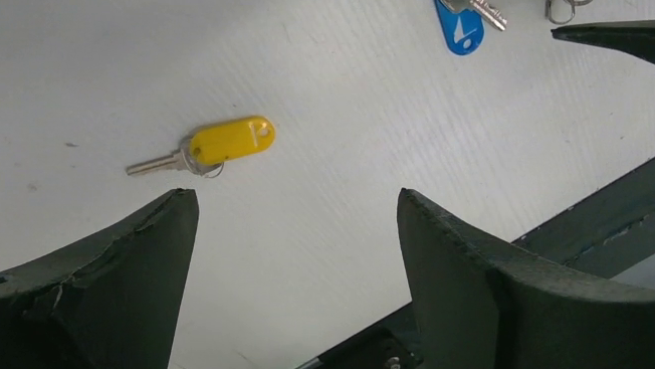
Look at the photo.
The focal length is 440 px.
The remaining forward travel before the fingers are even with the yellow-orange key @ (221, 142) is 7.7 centimeters.
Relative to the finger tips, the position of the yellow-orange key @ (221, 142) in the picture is higher.
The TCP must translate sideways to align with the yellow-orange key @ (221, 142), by 4.4 centimeters left.
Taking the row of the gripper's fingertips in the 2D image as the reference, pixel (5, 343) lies below it.
